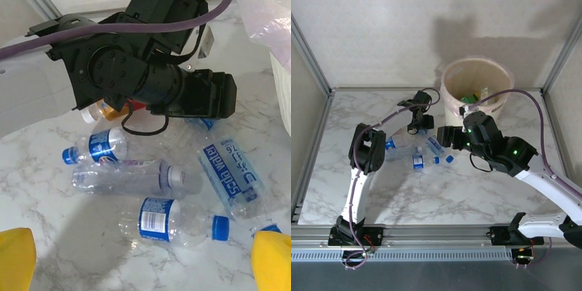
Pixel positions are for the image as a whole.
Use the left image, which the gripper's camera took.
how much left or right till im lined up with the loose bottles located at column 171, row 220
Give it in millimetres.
36 right

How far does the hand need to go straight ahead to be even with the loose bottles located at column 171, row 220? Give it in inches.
8.8

